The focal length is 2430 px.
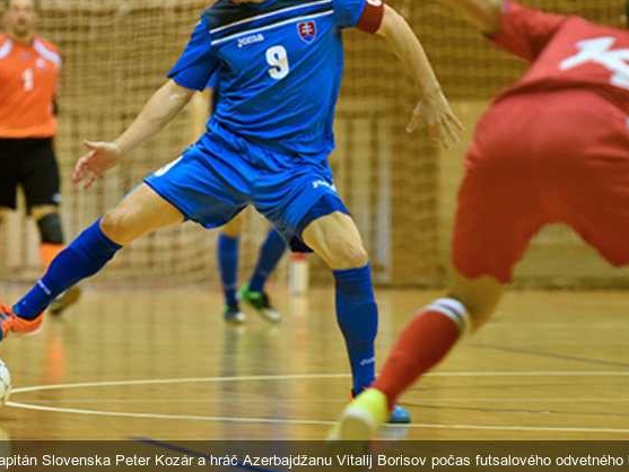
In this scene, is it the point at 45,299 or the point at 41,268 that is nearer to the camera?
the point at 45,299

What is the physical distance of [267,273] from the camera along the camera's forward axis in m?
16.0

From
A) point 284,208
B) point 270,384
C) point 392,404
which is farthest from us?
point 270,384

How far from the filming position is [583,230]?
5484mm

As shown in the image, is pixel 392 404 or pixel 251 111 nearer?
pixel 392 404

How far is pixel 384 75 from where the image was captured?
27.9 m

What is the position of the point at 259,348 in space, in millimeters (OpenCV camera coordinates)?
(-291, 590, 12773)

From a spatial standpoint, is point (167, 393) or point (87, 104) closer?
point (167, 393)

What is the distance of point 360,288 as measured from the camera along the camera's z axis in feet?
25.9

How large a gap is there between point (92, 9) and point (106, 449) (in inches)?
732

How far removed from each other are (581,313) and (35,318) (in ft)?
36.5

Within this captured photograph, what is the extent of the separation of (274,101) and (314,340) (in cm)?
550

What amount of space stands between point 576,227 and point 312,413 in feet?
8.92

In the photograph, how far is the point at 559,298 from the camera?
23268 mm

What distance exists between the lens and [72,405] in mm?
8266

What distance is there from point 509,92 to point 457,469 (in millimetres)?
1034

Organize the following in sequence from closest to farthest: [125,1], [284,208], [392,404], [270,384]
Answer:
[392,404] < [284,208] < [270,384] < [125,1]

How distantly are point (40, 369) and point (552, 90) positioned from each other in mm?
5363

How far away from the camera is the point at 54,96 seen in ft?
53.3

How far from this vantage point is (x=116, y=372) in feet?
34.6

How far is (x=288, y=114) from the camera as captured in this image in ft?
27.6

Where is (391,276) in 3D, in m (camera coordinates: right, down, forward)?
(0.88, 0.46, 27.90)

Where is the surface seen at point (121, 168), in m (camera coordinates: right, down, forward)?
(-2.12, -0.74, 26.67)
